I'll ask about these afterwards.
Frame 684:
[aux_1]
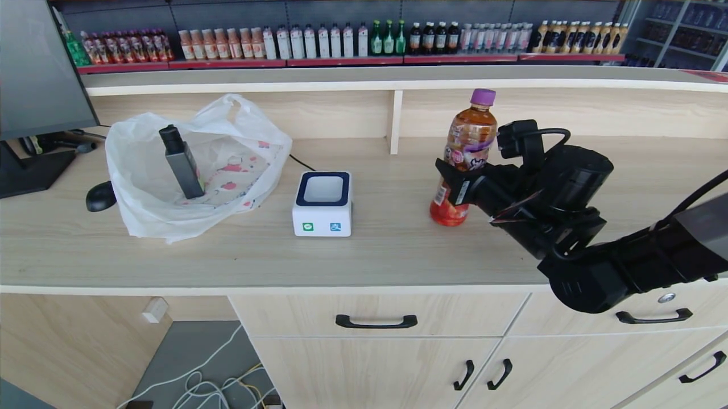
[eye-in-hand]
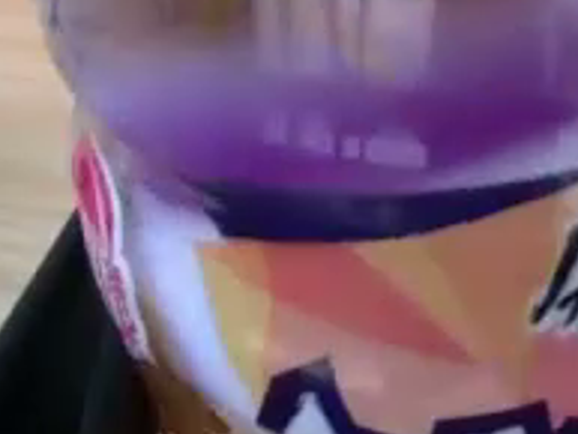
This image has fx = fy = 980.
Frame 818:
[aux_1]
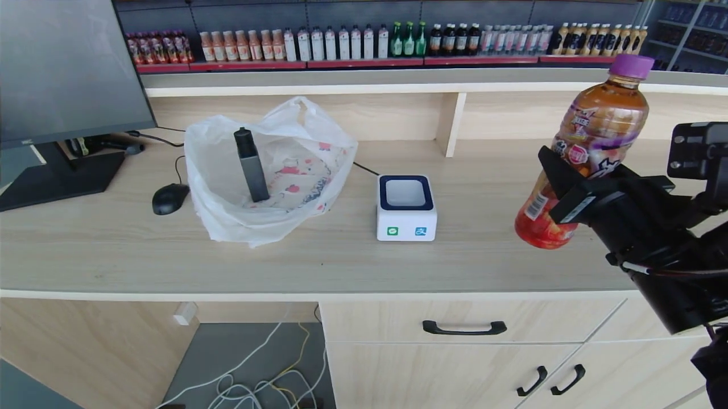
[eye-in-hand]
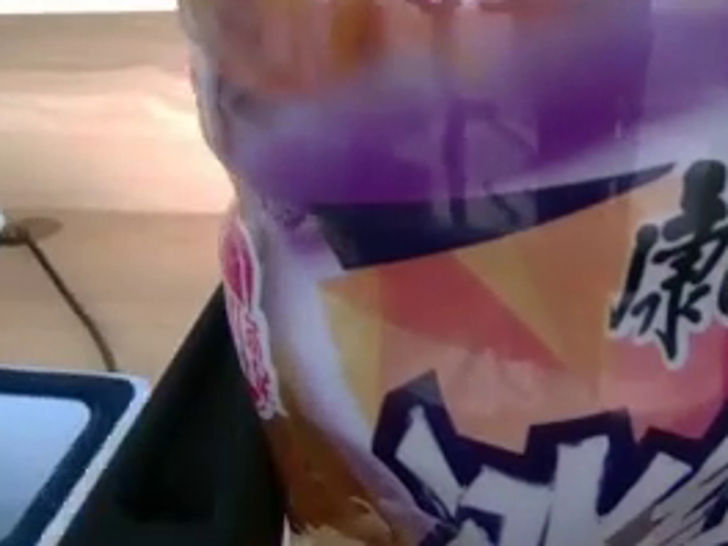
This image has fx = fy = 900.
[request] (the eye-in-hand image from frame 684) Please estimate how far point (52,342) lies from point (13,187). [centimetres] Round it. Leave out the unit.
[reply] 23
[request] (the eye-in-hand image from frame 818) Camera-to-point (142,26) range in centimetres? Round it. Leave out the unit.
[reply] 59
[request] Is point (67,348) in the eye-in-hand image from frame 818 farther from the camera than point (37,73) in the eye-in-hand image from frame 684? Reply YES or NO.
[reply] YES.
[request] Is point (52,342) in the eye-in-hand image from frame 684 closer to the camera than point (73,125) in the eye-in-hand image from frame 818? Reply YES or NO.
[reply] YES.
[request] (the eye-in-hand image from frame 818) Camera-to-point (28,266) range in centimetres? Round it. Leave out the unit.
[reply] 59
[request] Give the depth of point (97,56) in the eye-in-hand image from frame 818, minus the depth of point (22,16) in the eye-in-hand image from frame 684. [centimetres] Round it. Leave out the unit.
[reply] 20
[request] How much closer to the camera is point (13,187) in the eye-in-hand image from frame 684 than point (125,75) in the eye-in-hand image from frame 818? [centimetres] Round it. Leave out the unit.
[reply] 29
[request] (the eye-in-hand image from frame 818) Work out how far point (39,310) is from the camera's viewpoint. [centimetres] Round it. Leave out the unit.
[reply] 53
